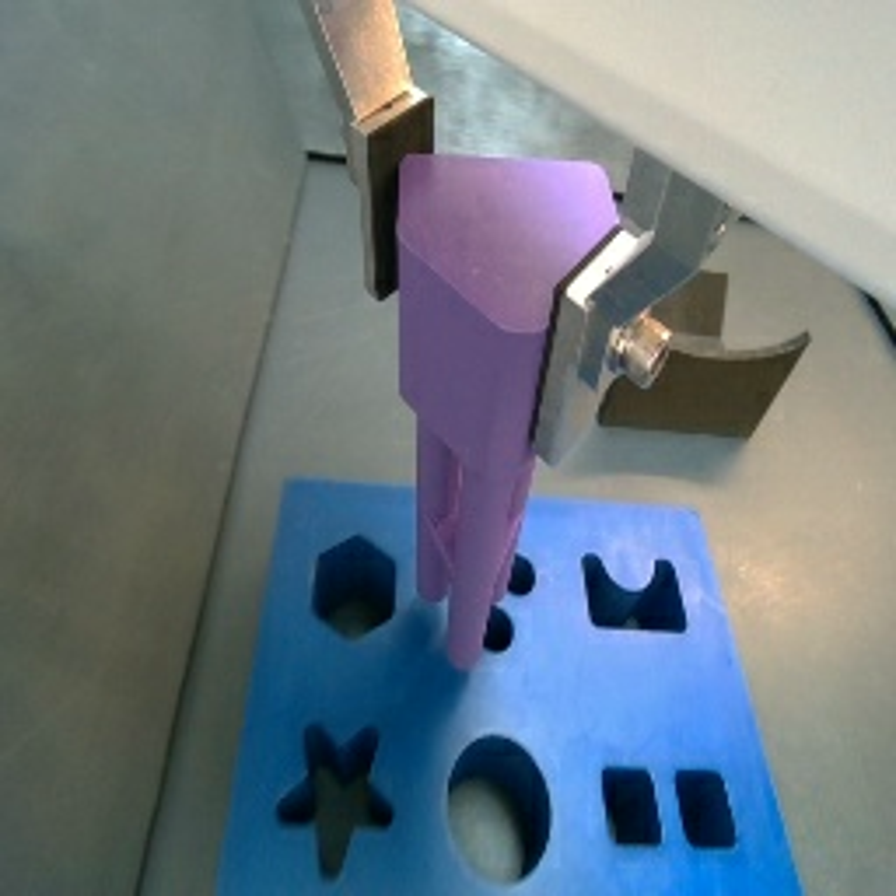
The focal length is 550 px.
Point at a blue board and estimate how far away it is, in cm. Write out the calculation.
Position in the image: (607, 701)
Endpoints: (253, 687), (743, 687)
Size in pixels = 743 - 253 = 490 px
Actual size: about 22.4 cm
Distance from the camera = focal length * actual size / size in pixels = 550 * 22.4 / 490 = 25.1 cm
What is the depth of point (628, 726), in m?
0.243
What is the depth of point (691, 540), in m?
0.295
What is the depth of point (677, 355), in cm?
35.7
